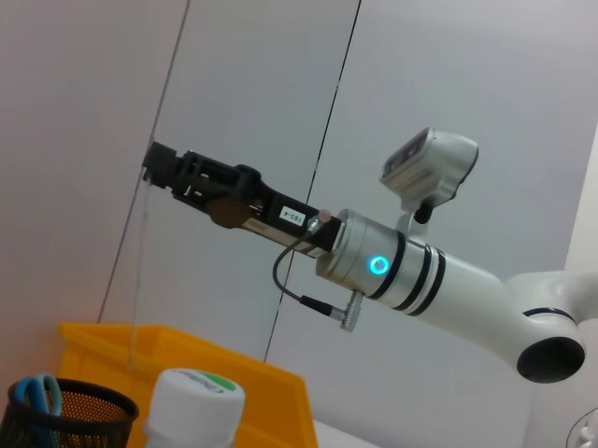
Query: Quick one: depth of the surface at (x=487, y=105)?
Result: approximately 87.5 centimeters
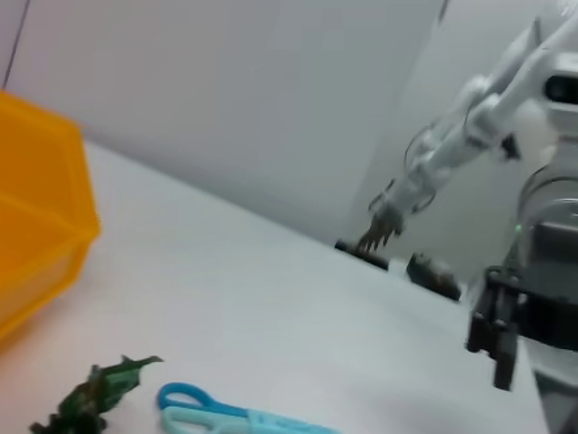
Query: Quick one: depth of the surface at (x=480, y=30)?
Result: approximately 224.9 centimeters
